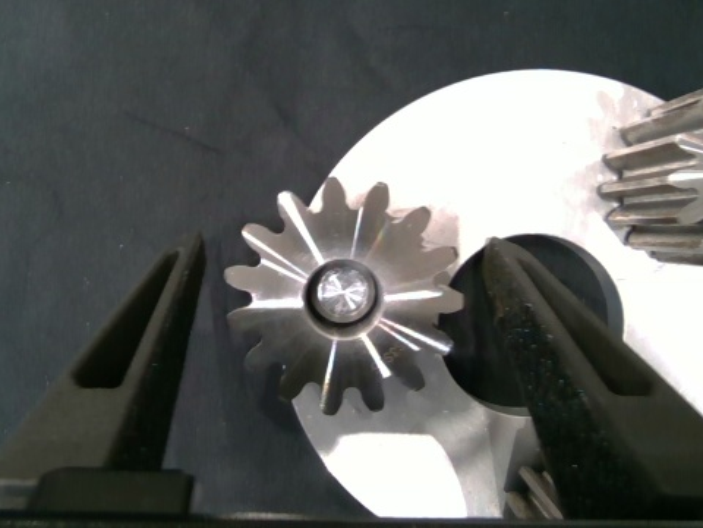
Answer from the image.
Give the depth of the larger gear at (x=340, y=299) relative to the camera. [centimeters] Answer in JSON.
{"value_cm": 11.0}

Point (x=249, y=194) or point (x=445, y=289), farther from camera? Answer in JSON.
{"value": "point (x=249, y=194)"}

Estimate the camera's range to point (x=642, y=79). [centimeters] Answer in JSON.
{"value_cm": 14.0}

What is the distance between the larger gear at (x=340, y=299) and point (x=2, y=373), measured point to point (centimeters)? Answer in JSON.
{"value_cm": 11.0}

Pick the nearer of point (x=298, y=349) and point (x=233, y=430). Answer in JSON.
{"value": "point (x=298, y=349)"}

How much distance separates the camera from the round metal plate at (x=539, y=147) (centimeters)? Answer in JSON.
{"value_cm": 13.5}

